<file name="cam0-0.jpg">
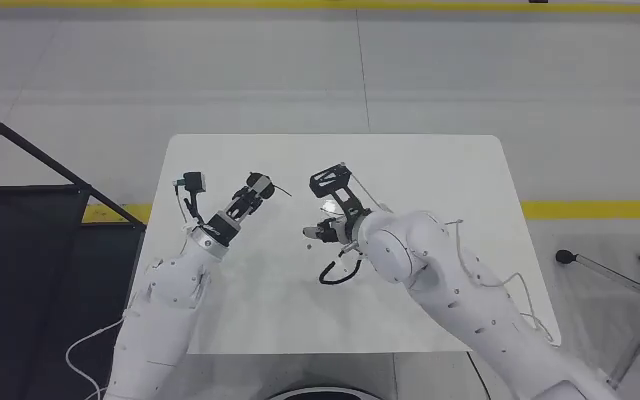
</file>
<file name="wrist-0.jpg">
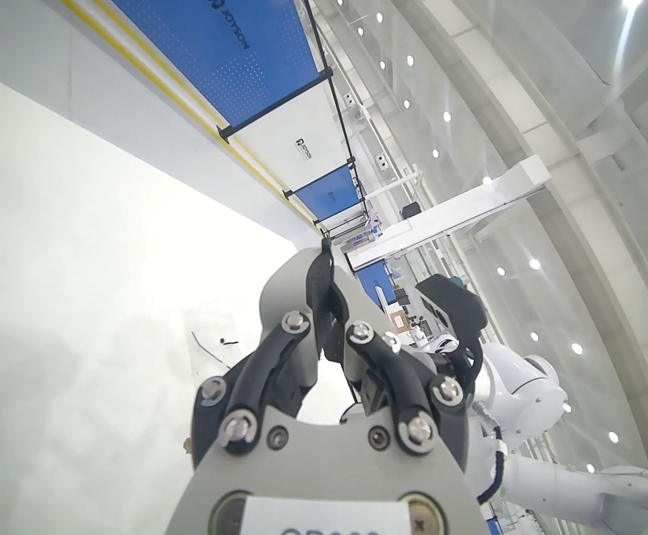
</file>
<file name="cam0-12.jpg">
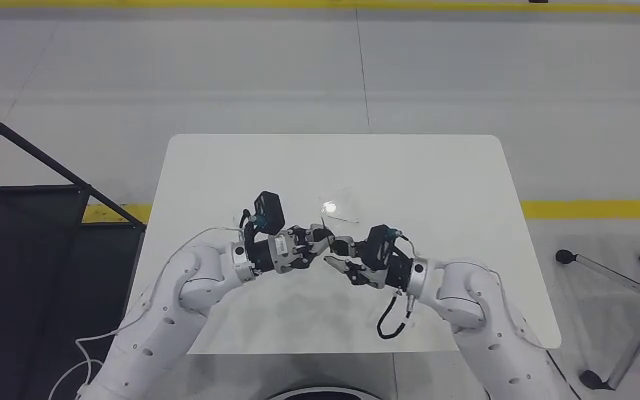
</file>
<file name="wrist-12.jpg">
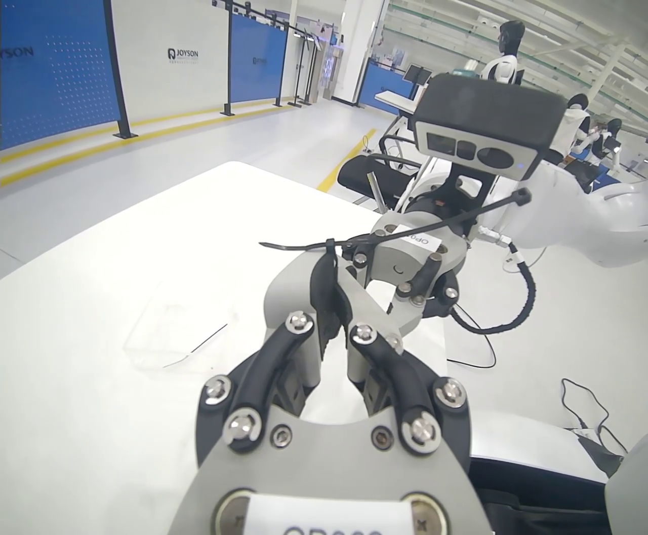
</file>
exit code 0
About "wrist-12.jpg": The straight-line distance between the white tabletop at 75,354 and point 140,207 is 0.3 meters.
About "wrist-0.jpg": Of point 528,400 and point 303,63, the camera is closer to point 528,400.
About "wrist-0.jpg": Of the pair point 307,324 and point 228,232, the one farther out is point 228,232.
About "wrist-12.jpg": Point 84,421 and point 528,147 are 0.4 meters apart.
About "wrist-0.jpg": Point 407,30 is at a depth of 4.2 meters.
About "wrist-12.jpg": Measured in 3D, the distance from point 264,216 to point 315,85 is 5.1 meters.
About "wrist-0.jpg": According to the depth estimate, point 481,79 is 3.2 meters from the camera.
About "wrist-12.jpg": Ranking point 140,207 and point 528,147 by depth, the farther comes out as point 140,207.
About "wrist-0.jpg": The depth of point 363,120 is 5.3 meters.
